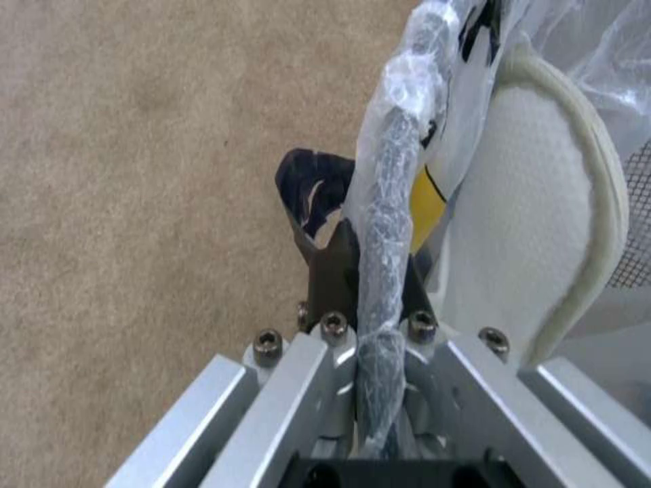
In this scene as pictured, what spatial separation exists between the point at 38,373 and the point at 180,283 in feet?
0.545

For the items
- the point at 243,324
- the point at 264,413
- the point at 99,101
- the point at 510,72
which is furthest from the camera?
the point at 99,101

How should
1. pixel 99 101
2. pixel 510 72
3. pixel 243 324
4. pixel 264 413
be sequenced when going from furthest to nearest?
1. pixel 99 101
2. pixel 243 324
3. pixel 510 72
4. pixel 264 413

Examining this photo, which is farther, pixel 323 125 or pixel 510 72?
pixel 323 125

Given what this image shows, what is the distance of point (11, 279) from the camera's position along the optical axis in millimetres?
391

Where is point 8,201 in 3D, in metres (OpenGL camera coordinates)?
(-0.406, 0.044, -0.416)

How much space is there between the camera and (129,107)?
1.512 feet

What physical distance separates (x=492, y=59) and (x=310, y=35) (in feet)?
1.420

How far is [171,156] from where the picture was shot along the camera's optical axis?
1.456 feet

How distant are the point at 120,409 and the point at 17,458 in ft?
0.341

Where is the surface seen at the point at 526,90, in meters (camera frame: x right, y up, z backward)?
(0.098, 0.058, -0.161)

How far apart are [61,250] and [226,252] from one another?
0.664 feet

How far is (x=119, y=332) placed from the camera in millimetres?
381

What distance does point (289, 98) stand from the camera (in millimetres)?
480

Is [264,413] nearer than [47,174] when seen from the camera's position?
Yes

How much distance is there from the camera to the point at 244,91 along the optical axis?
47.8 centimetres

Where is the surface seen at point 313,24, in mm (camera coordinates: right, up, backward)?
(-21, 264, -519)

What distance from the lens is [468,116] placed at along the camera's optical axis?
0.144m

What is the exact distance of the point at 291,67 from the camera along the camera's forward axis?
495 mm

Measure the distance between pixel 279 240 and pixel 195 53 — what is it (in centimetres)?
26.2

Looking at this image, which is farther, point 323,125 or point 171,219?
point 323,125

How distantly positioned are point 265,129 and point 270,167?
0.048m

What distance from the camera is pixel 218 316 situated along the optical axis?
1.286 feet
